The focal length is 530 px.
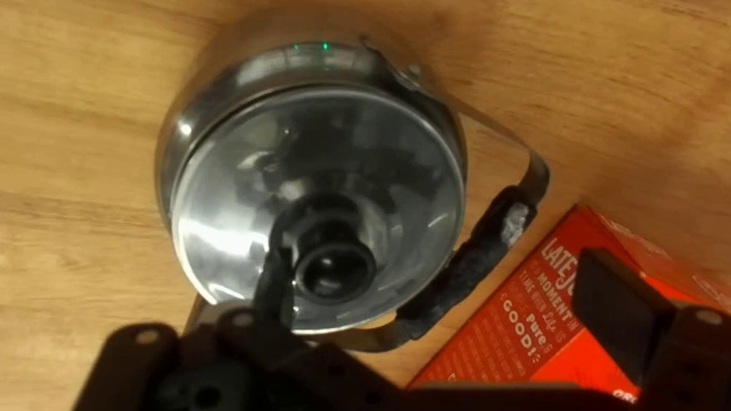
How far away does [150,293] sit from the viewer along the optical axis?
0.921 ft

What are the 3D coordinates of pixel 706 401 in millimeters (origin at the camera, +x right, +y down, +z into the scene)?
(53, 31, 86)

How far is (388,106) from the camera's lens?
0.156 meters

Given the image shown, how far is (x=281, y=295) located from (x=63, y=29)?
0.502 ft

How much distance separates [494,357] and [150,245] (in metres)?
0.194

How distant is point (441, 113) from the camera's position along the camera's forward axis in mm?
172

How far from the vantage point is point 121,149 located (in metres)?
0.233

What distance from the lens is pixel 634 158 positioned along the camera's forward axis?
0.919 feet

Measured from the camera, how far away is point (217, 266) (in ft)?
0.555

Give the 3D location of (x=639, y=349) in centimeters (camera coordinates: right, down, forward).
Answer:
(6.7, 3.5, 13.2)

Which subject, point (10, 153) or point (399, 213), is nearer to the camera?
point (399, 213)

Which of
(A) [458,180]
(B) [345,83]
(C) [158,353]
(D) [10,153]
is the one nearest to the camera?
(C) [158,353]

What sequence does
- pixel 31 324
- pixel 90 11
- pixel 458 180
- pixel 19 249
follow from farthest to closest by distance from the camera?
pixel 31 324
pixel 19 249
pixel 90 11
pixel 458 180

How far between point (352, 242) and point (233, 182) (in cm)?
4.0

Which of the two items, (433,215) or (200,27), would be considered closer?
(433,215)

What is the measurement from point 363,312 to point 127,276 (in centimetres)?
14.9

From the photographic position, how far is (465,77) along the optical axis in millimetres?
241

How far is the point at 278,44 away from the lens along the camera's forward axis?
0.161 m

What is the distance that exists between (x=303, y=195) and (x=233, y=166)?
2.2 cm

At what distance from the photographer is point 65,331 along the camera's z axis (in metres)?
0.286

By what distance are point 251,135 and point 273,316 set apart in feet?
0.183

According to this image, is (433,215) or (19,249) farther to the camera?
(19,249)

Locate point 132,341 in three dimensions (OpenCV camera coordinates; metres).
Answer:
(-0.046, 0.027, 0.102)
